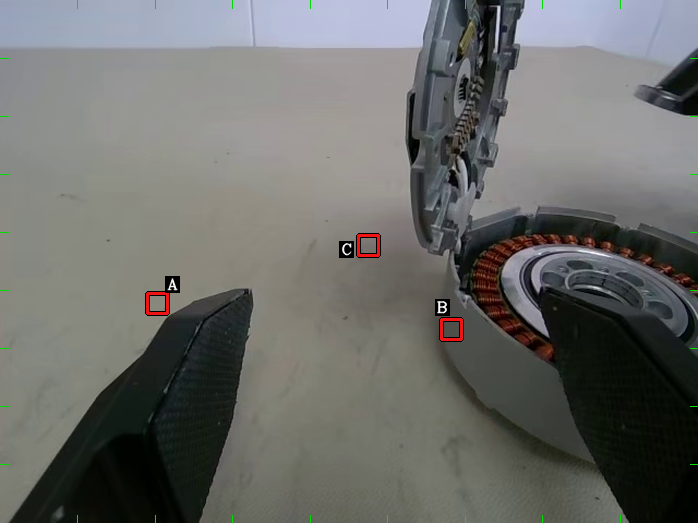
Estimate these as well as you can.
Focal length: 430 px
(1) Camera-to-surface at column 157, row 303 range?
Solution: about 15.7 cm
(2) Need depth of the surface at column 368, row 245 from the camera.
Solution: about 19.2 cm
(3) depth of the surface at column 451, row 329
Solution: about 12.6 cm
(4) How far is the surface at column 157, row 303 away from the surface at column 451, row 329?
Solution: about 10.4 cm
